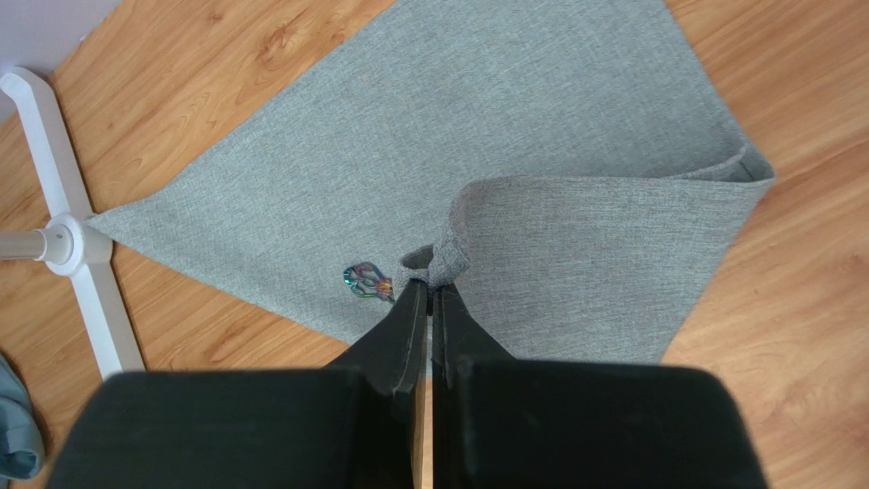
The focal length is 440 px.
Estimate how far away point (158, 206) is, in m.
0.381
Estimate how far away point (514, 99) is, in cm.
29.6
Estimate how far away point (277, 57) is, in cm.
35.9
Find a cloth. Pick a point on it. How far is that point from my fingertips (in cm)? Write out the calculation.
Where the fingertips would meet: pixel (427, 293), depth ≈ 14.9 cm
Cloth: pixel (511, 131), depth ≈ 29.6 cm
Forward = object depth - fingertip depth = 29.6 - 14.9 = 14.7 cm
Right of the fingertips ≈ 5.7 cm
Down from the fingertips ≈ -9.3 cm
Total distance = √(forward² + right² + down²) = √(14.7² + 5.7² + (-9.3)²) = 18.3 cm
